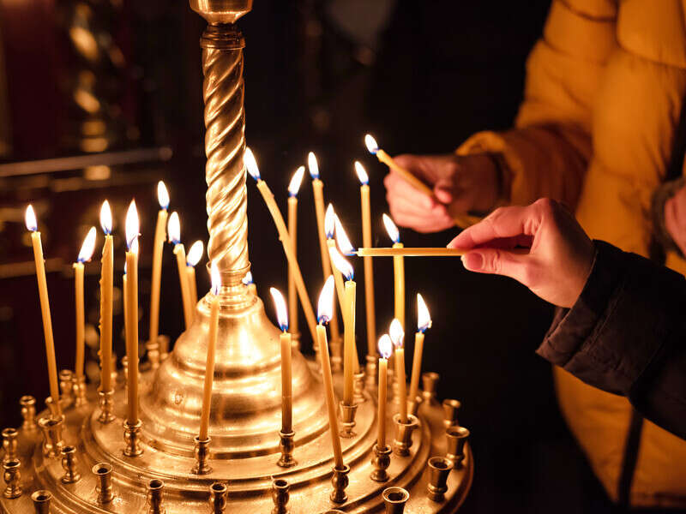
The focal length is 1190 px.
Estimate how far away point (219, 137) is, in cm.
84.6
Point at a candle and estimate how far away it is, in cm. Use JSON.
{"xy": [131, 312], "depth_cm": 83.4}
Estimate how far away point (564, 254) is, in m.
0.857
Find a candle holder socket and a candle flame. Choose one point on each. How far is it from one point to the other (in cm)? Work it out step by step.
Candle holder socket: pixel (404, 434), depth ≈ 87.6 cm
Candle flame: pixel (131, 224), depth ≈ 85.1 cm
Offset across the image ≈ 24.9 cm
Depth offset = 87.6 − 85.1 = 2.5 cm
Total distance = √(offset across the image² + depth offset²) = √(24.9² + 2.5²) = 25.0 cm
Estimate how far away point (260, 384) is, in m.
0.875
